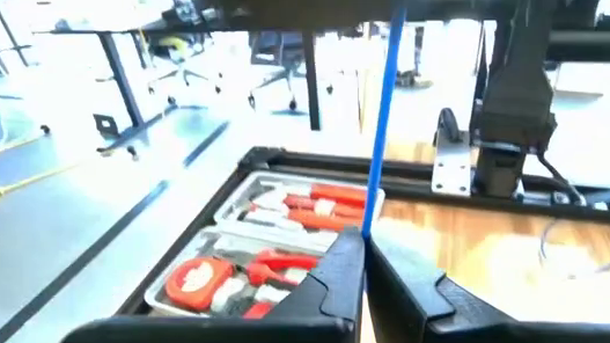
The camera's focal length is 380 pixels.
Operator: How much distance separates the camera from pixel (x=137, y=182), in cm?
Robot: 217
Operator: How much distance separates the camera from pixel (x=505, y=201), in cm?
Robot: 47
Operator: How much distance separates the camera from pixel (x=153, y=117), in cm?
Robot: 292
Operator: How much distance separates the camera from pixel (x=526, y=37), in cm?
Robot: 39
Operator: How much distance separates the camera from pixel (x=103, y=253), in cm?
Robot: 169
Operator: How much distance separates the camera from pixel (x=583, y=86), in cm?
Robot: 249
